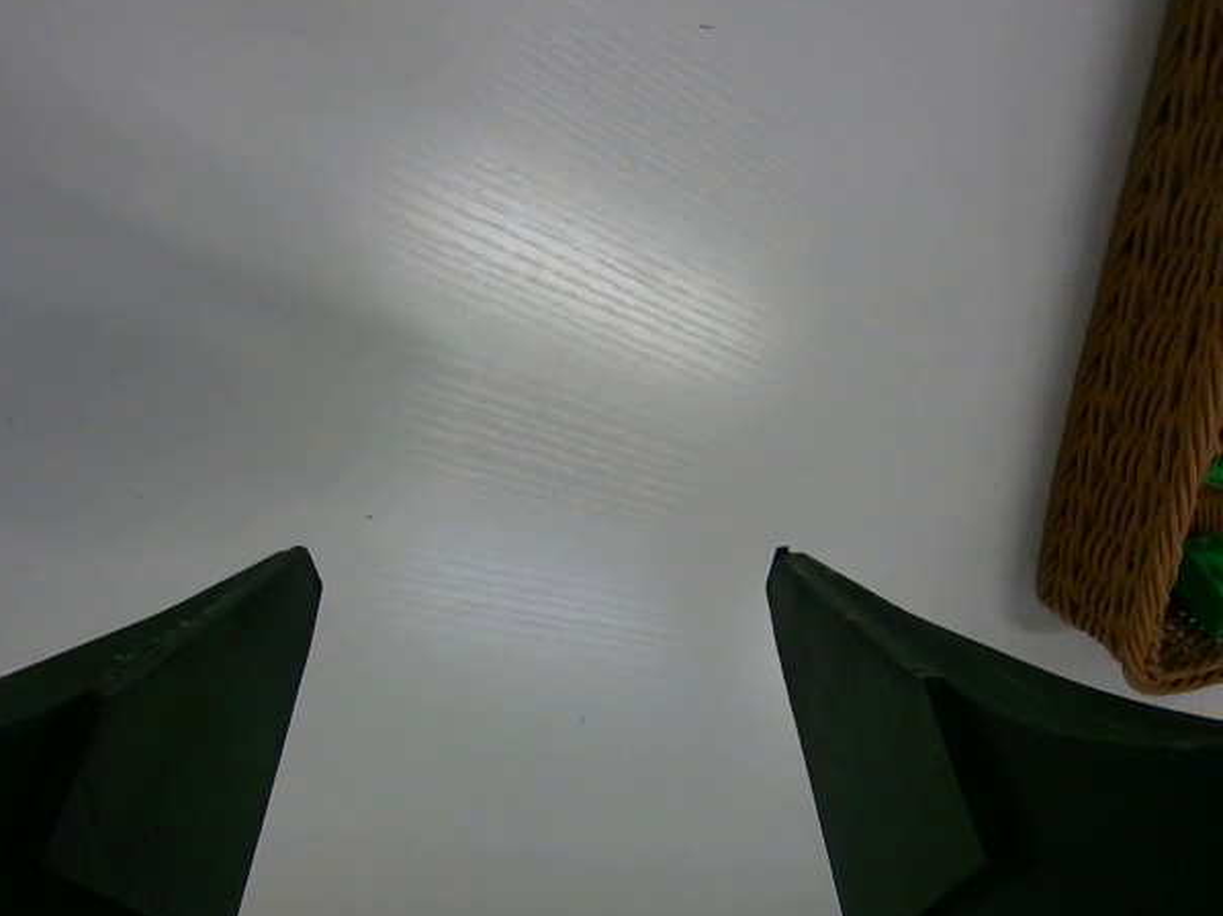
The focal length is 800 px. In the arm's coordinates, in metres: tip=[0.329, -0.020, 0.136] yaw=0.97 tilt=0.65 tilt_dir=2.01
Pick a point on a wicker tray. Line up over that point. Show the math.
Wicker tray: at (1129, 495)
Where the gripper would land: (412, 407)
Offset right in the image ~ 0.305 m
Offset up in the image ~ -0.061 m
Image right, in the arm's axes = (cos(yaw), sin(yaw)) = (cos(0.97), sin(0.97)) = (0.565, 0.825)
Image up, in the arm's axes = (-sin(yaw), cos(yaw)) = (-0.825, 0.565)
Move = offset right * image right + offset up * image up = 0.305 * (0.565, 0.825) + (-0.061) * (-0.825, 0.565) = (0.223, 0.217) m
Target = tip + move = (0.329, -0.020) + (0.223, 0.217) = (0.552, 0.197) m
Distance to move = sqrt(0.223**2 + 0.217**2) = 0.311 m
Lined up to begin with (within 0.02 m)? 0.311 >= 0.02, so no
